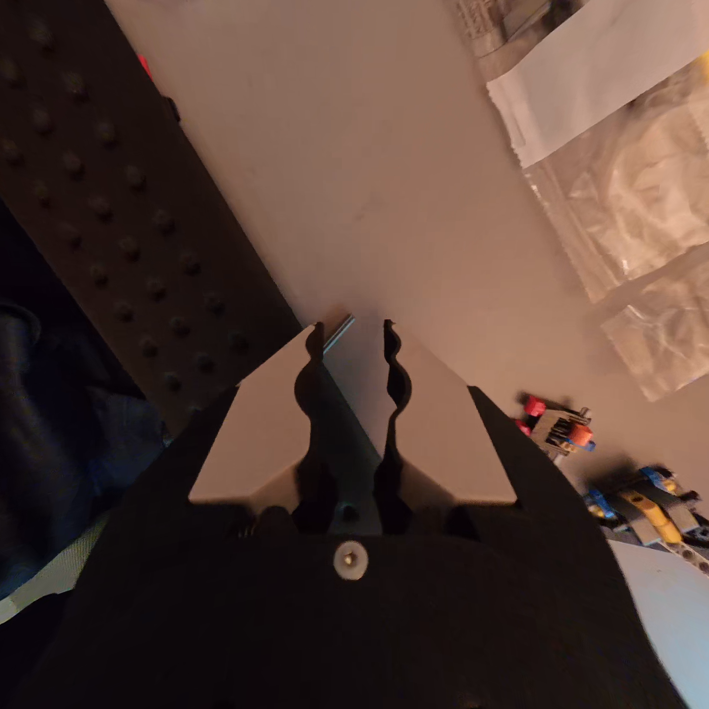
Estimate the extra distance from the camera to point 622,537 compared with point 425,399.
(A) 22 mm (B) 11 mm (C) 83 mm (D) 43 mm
C

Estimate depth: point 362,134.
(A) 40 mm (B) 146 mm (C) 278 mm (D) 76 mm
B

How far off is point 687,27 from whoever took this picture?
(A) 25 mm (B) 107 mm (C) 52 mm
B

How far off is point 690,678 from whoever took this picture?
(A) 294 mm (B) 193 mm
B

